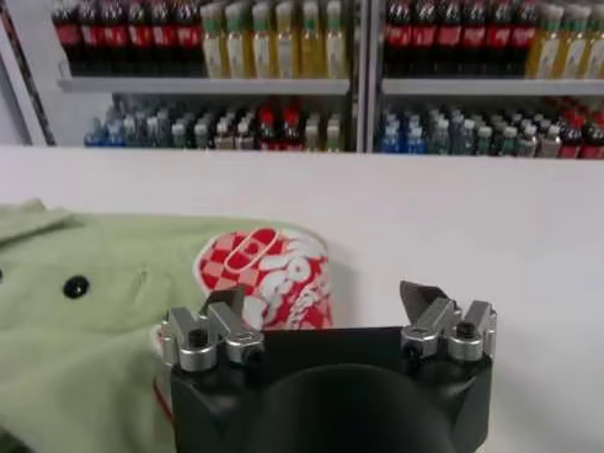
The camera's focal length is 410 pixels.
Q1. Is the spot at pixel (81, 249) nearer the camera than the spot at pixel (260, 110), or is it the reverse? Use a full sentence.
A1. Between the spot at pixel (81, 249) and the spot at pixel (260, 110), the one closer to the camera is the spot at pixel (81, 249).

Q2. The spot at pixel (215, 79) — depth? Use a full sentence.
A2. From the lens, the spot at pixel (215, 79) is about 1.24 metres away.

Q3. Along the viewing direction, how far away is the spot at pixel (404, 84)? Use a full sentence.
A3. Relative to the camera, the spot at pixel (404, 84) sits at a depth of 1.17 metres.

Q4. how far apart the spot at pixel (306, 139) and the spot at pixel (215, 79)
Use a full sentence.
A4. The distance of the spot at pixel (306, 139) from the spot at pixel (215, 79) is about 0.32 metres.

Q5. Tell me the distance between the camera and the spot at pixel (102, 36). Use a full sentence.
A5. The depth at the spot at pixel (102, 36) is 1.22 metres.

